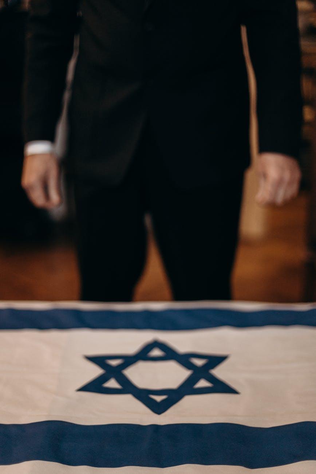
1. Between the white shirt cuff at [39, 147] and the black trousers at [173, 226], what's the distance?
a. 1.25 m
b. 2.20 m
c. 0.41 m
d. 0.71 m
c
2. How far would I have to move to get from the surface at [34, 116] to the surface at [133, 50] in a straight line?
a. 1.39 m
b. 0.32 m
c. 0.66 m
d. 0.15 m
b
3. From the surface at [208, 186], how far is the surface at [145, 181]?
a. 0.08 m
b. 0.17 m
b
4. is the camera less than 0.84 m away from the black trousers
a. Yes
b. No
b
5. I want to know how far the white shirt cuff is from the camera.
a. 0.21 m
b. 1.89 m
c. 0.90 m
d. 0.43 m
b
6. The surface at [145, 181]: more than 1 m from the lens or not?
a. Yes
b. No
a
